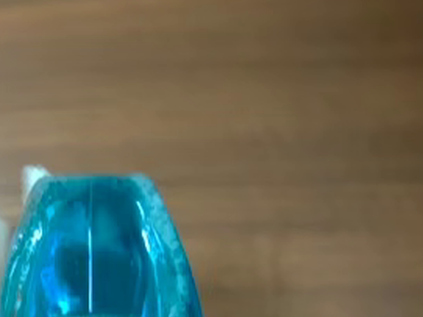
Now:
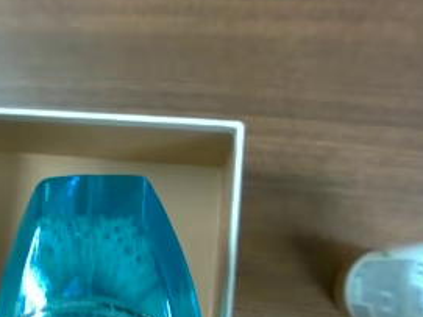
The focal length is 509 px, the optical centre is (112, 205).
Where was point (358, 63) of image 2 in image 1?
[88, 158]
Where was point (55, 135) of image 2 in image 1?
out of view
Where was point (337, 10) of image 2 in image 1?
[75, 128]
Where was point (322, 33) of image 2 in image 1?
[66, 143]
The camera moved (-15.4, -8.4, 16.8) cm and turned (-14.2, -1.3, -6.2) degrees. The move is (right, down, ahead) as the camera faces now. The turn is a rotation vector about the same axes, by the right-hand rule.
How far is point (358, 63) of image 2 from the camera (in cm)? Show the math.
Same point in image 1: (88, 158)
Lens distortion: small
With the camera's turn undone = (88, 158) rotated by (14.2, 1.3, 6.2) degrees = (111, 23)
Disparity in x = 111 - 358 = -247 px
Pixels from centre = 111 - 112 = -1 px
Depth = (focal length * move right - pixels from centre * move ahead) / disparity = (509 * (-15.4) - (-1) * 16.8) / (-247) = (-7838.6 - (-16.8)) / (-247) = -7821.8 / (-247) = 31.7 cm
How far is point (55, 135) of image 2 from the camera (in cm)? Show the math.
Same point in image 1: out of view, so can't triangulate
Depth by eye ≈ 27.3 cm
